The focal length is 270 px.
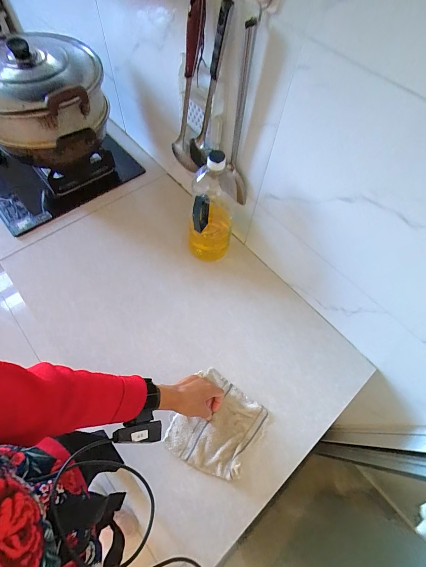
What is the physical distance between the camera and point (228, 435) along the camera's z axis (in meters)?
0.538

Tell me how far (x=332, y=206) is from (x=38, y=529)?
0.560 metres

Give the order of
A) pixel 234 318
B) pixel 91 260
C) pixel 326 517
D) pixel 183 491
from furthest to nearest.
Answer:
pixel 326 517
pixel 91 260
pixel 234 318
pixel 183 491

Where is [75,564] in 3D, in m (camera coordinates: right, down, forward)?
(-0.164, 0.336, 0.326)

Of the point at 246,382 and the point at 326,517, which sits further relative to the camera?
the point at 326,517

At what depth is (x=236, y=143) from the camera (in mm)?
557

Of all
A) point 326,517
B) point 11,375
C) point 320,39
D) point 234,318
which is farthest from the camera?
point 326,517

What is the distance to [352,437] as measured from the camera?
88.8 cm

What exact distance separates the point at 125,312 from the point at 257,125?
0.495 metres

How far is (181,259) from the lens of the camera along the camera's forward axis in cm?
74.9

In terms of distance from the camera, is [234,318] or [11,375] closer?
[11,375]

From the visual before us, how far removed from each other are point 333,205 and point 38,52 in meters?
0.761

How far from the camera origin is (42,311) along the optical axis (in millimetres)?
655

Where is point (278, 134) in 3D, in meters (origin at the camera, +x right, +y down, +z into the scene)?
(0.115, -0.263, 0.481)

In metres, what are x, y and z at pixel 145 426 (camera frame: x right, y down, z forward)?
(-0.104, 0.222, 0.423)

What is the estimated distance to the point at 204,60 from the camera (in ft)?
1.665

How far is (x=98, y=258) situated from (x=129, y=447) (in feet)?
1.509

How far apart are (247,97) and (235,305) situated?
0.424 m

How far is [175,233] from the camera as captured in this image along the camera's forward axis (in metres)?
0.918

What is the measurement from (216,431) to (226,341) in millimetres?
184

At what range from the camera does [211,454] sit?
0.520 m

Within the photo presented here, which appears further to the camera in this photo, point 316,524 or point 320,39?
point 316,524

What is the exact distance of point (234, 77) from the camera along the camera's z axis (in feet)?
1.528
